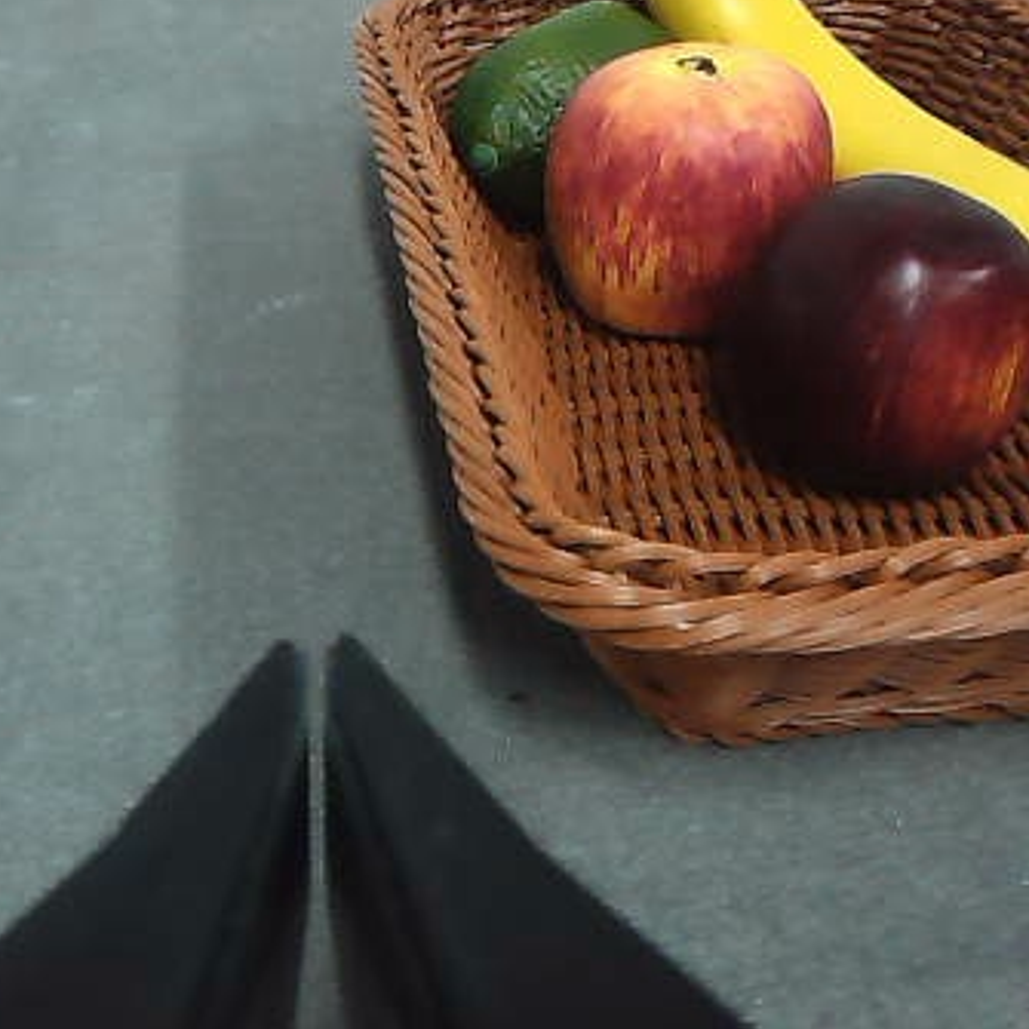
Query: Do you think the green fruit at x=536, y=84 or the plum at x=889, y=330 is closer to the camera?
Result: the plum
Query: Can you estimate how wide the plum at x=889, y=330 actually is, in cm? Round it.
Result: 6 cm
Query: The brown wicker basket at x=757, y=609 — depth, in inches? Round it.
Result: 8 in
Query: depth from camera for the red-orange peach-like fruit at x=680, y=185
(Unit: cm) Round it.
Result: 32 cm
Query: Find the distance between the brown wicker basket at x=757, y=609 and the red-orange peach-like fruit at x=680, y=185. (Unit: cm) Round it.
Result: 14 cm
